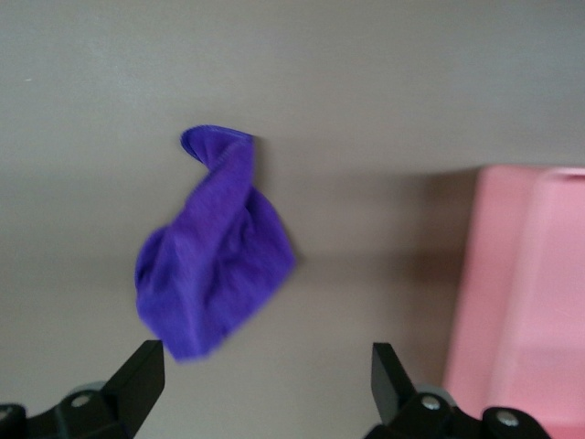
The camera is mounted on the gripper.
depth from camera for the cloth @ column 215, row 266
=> 13.5 inches
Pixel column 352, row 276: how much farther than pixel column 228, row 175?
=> 2.5 inches
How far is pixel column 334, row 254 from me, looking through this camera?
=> 14.3 inches
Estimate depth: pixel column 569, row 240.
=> 14.0 inches
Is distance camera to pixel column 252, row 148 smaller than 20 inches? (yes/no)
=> yes
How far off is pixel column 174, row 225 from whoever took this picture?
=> 12.5 inches
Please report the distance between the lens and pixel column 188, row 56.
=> 12.3 inches
